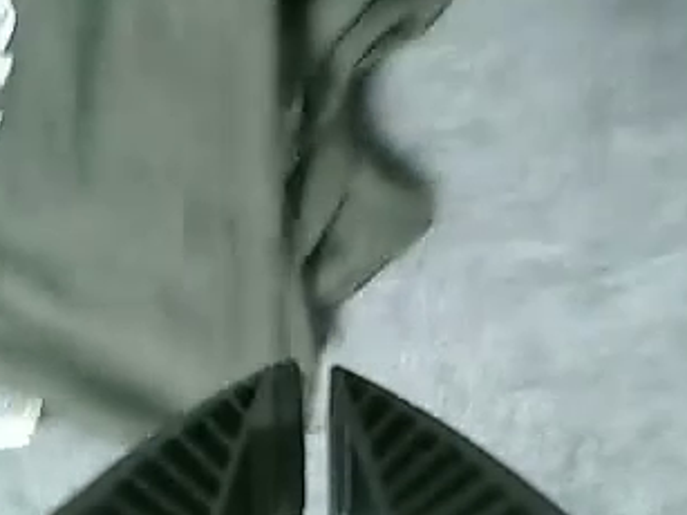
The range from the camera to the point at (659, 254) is 25.2 cm.
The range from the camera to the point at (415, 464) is 11.3 cm.
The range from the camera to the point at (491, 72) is 25.6 cm.
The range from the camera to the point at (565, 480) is 26.7 cm.
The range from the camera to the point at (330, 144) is 24.7 cm.
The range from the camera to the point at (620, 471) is 26.3 cm.
